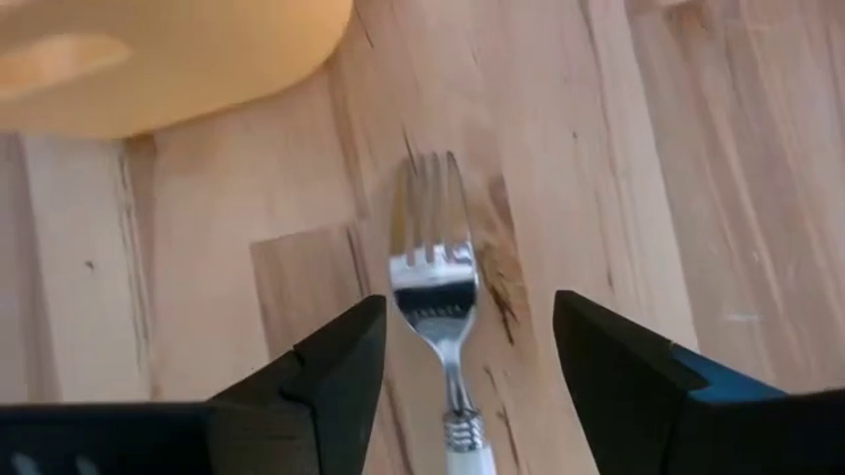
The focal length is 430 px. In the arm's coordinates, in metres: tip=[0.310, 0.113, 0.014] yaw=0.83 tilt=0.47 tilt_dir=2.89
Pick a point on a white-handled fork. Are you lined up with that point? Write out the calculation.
White-handled fork: at (436, 283)
Going straight down, the gripper lands at: (474, 309)
Error right in the image ≈ -0.010 m
Error up in the image ≈ 0.007 m
Image right, in the arm's axes = (cos(yaw), sin(yaw)) = (cos(0.83), sin(0.83)) = (0.675, 0.738)
Image up, in the arm's axes = (-sin(yaw), cos(yaw)) = (-0.738, 0.675)
Move = error right × image right + error up × image up = -0.010 × (0.675, 0.738) + 0.007 × (-0.738, 0.675) = (-0.012, -0.003) m
Goal = tip + move = (0.310, 0.113) + (-0.012, -0.003) = (0.298, 0.110) m
Length of the move = √((-0.012)² + (-0.003)²) = 0.012 m
Lined up (within 0.02 m)? 0.012 < 0.02, so yes
